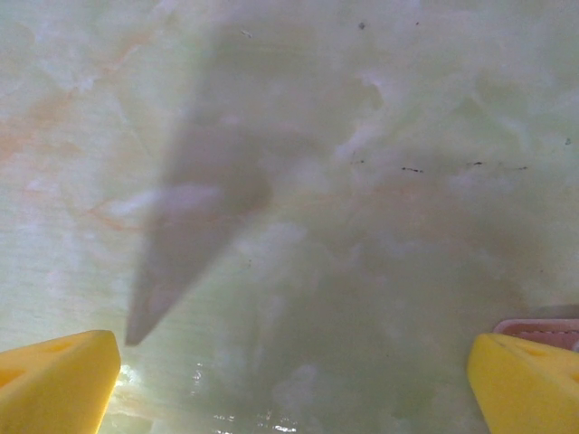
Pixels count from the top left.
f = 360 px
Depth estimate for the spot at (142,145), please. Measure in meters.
0.096 meters.
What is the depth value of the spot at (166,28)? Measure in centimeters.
9.5 centimeters.
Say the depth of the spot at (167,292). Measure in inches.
3.8 inches.
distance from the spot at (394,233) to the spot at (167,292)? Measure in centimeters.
6.3 centimeters.
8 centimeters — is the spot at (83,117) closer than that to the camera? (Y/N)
N.
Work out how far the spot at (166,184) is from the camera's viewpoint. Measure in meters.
0.096 meters.
